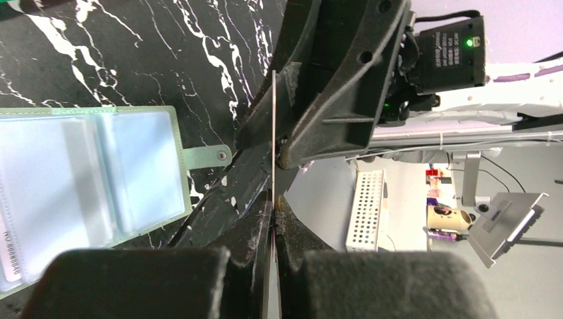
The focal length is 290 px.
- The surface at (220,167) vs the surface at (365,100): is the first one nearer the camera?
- no
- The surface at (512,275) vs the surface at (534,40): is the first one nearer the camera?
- no
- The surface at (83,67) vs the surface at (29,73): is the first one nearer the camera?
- no
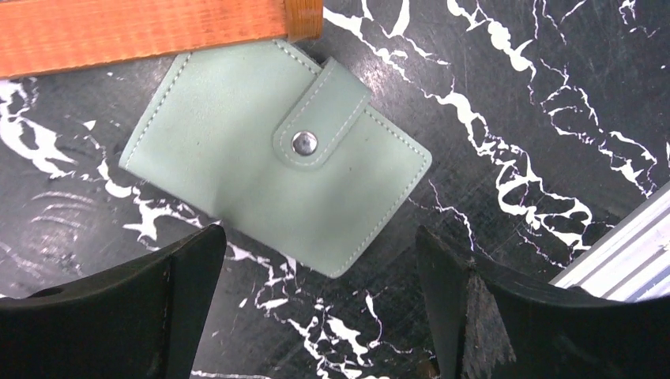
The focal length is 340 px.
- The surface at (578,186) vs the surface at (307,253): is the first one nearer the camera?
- no
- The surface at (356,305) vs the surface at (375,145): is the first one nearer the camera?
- no
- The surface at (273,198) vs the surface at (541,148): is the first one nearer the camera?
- yes
